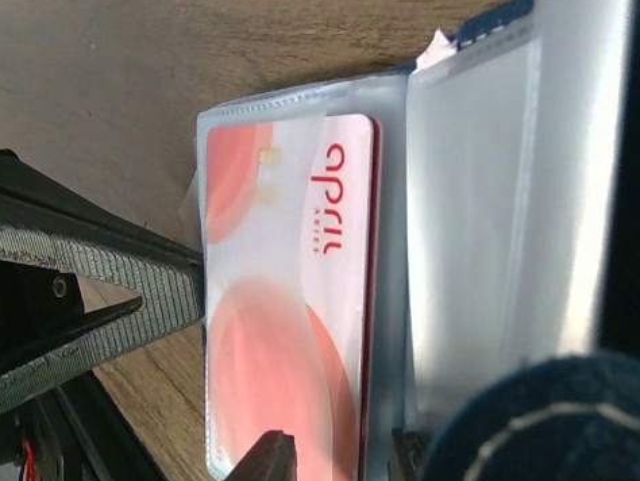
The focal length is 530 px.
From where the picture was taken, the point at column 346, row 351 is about 9.3 cm away.
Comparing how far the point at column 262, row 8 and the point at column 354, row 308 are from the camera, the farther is the point at column 262, row 8.
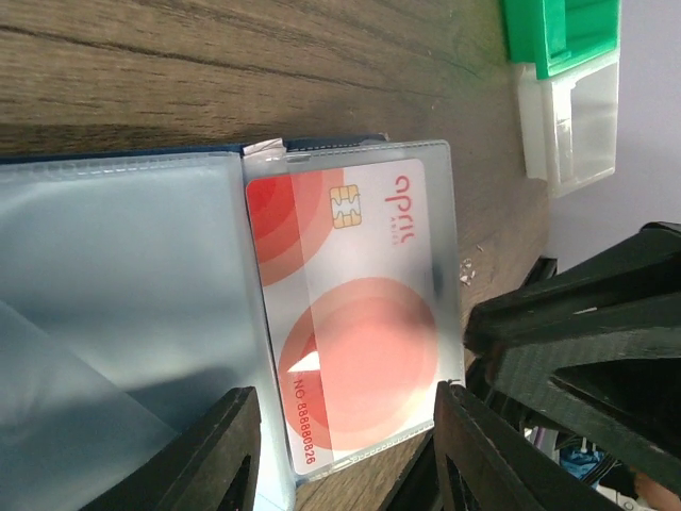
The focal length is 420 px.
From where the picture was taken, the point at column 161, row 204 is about 7.8 cm away.
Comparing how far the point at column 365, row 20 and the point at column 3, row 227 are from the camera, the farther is the point at column 365, row 20.
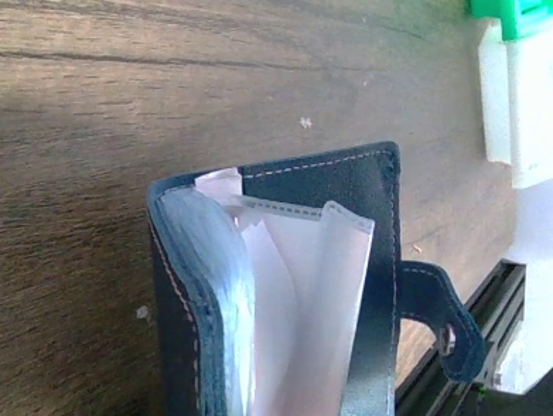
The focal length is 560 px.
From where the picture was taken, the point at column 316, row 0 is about 22.4 cm away.
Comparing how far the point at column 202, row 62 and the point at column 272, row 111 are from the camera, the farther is the point at column 272, row 111.
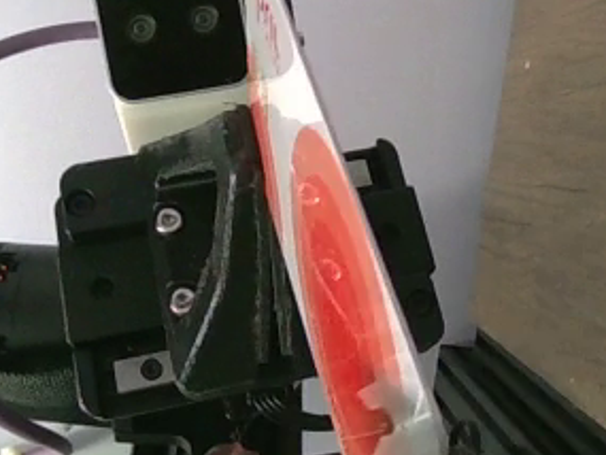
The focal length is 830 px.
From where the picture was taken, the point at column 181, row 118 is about 25.0 cm away.
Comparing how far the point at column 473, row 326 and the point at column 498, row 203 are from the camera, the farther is the point at column 473, row 326.
